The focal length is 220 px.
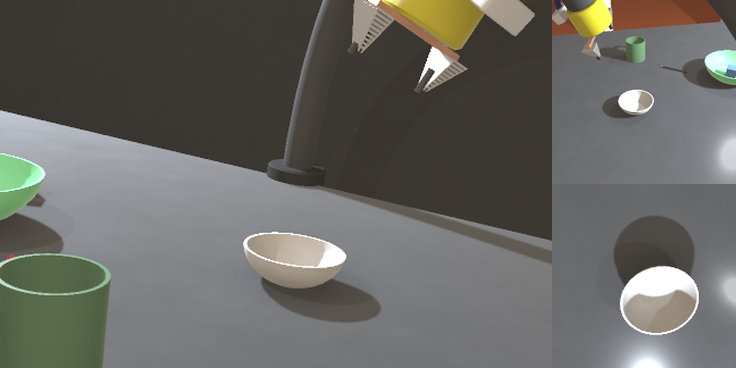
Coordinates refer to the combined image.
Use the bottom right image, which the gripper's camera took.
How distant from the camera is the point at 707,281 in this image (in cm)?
30.7

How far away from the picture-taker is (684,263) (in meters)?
0.293

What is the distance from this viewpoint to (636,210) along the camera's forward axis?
26.4 centimetres

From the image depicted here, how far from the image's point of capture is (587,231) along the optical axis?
27.1 centimetres

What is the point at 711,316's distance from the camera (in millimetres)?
333

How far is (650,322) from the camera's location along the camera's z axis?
1.007ft

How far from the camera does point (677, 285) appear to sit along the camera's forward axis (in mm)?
300

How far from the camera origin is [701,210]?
0.267 meters

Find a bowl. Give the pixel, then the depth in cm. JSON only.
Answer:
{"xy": [659, 300], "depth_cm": 30.9}
